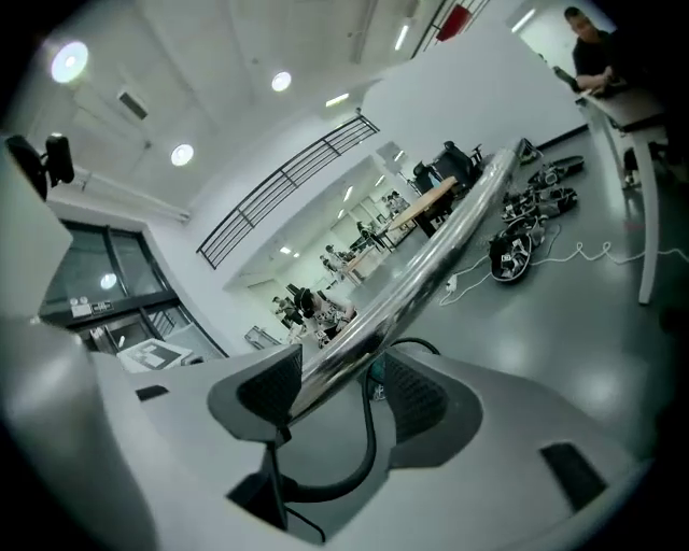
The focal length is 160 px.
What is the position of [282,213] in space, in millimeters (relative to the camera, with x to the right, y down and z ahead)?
(-1440, -1397, 3816)

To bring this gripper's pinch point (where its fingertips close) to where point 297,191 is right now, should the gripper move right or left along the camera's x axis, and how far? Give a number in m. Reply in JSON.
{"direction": "left", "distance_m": 1.080}

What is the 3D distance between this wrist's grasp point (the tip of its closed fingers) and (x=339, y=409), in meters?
1.61

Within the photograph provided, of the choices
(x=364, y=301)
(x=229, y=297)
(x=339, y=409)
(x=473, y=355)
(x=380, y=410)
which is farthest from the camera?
(x=229, y=297)

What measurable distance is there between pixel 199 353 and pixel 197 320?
68.6 centimetres

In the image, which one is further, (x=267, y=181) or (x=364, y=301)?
(x=267, y=181)

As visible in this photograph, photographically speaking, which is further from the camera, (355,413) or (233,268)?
(233,268)

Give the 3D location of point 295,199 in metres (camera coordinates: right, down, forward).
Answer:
(-1.129, -1.761, 3.835)

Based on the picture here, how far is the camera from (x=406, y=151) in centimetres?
376.5

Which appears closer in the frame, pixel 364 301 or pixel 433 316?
pixel 433 316

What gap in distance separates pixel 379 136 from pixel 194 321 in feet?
21.58

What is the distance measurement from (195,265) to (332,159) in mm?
4429

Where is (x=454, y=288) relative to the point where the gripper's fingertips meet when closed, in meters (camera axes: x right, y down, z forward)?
(1.076, 0.128, 1.233)

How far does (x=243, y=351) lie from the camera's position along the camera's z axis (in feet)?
9.05

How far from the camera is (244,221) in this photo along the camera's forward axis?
382.7 centimetres

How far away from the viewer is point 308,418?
4.366 ft

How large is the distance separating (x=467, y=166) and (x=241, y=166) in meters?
5.44

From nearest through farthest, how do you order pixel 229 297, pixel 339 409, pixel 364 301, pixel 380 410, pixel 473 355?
pixel 473 355 < pixel 380 410 < pixel 339 409 < pixel 364 301 < pixel 229 297

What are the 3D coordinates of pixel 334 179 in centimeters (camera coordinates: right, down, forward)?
(-16.1, -234.0, 389.3)

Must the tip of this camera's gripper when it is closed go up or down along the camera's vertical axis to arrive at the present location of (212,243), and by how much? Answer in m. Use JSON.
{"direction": "up", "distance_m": 0.747}

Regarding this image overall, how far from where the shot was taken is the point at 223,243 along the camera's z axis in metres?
3.77

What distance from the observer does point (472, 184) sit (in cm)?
247.3

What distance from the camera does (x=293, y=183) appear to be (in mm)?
3898

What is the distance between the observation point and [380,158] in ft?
13.09

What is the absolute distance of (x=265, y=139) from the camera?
12.385ft

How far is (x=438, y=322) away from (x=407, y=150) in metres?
4.61

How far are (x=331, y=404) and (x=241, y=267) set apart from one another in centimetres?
370.2
